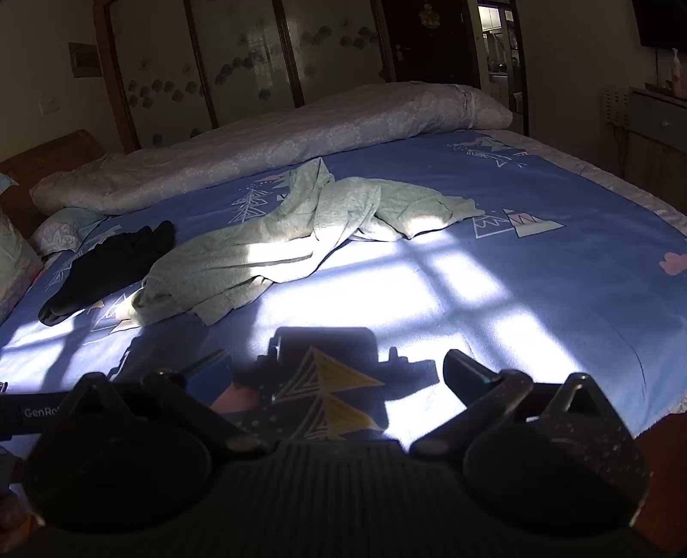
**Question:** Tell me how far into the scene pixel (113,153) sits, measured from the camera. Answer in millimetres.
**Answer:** 1464 mm

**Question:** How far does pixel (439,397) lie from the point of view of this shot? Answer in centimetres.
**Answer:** 23.1 cm

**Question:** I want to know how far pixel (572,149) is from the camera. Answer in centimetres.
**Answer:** 142.7 cm

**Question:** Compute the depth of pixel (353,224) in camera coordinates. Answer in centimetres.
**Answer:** 42.2 cm

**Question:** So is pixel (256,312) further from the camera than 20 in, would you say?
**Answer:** no

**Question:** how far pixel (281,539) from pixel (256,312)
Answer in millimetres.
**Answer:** 344 mm

